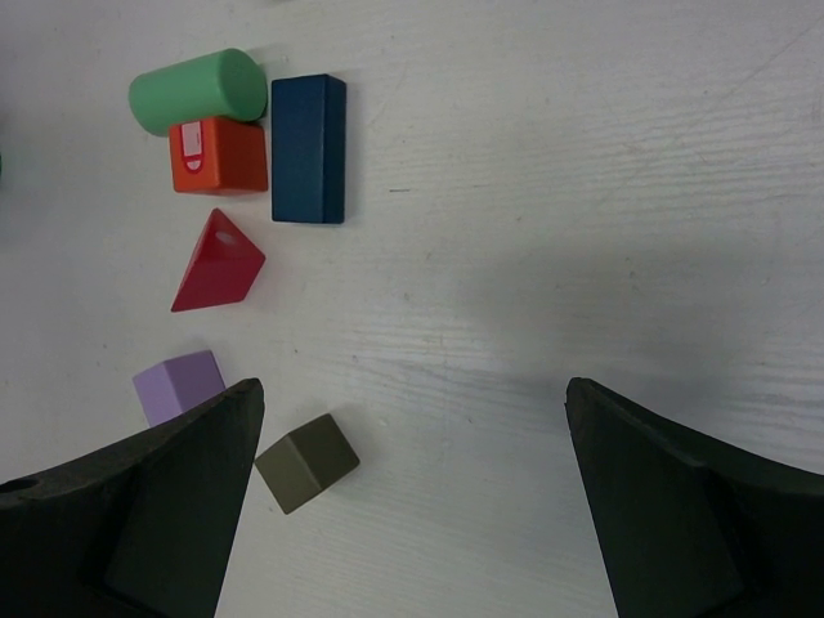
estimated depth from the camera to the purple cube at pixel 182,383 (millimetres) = 249
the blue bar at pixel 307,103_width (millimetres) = 31
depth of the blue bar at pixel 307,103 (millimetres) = 202
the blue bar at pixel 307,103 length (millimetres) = 57
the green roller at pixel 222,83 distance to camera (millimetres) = 205
